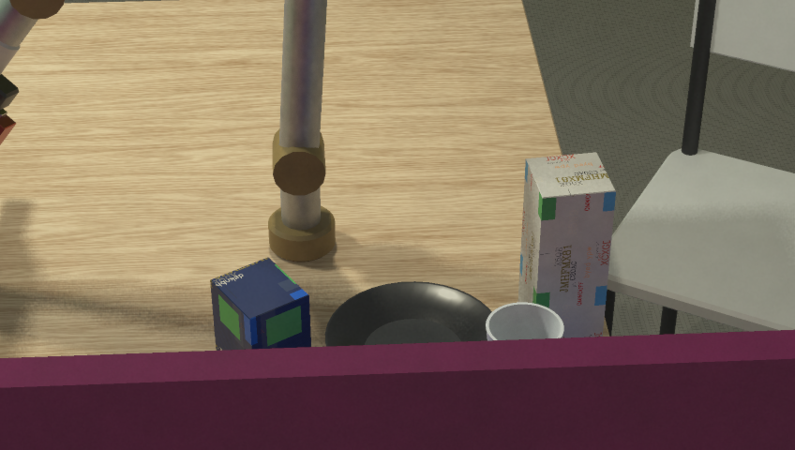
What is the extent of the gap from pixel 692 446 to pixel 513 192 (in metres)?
1.153

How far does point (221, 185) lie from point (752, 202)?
1.076 metres

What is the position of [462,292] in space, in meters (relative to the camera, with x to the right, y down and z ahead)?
(0.068, 0.071, 1.677)

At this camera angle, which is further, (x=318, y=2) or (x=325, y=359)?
(x=318, y=2)

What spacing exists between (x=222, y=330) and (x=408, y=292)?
222 mm

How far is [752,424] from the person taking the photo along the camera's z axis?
2.374ft

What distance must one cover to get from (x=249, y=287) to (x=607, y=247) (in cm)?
35.2

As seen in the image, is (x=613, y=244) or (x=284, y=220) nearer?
(x=284, y=220)

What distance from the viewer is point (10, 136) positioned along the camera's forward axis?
6.487ft

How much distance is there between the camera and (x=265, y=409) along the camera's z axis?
2.304 feet

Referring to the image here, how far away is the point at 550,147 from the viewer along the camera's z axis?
1955 millimetres

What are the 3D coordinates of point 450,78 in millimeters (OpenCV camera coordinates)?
(69, -192, 2094)

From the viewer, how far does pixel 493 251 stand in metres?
1.778

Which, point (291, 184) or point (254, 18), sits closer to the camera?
point (291, 184)

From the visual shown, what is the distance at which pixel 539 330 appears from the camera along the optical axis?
1.555 meters

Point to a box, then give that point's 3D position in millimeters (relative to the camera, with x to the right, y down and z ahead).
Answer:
(567, 239), at (166, 14, 1558)

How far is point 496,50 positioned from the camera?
215.6 cm

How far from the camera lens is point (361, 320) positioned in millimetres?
1659
